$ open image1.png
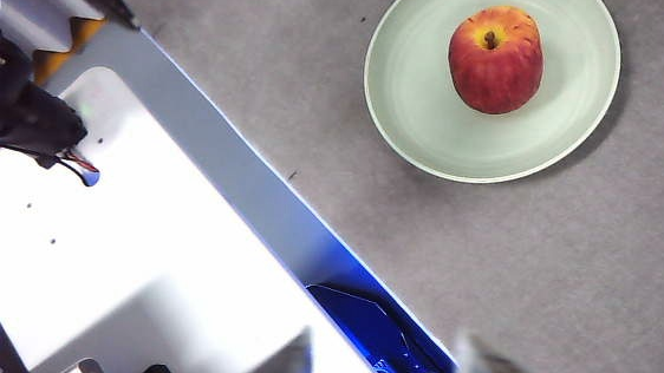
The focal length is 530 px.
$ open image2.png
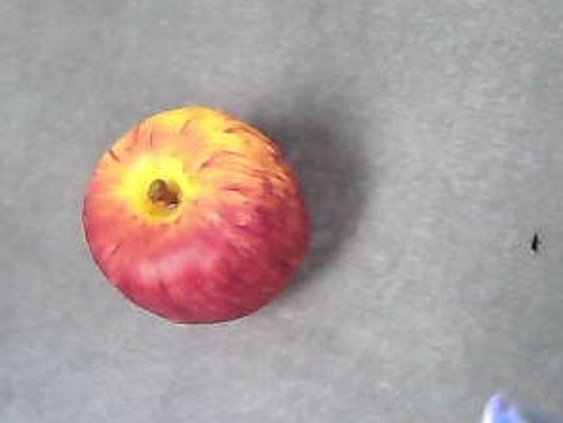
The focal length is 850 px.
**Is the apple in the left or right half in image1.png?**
Right

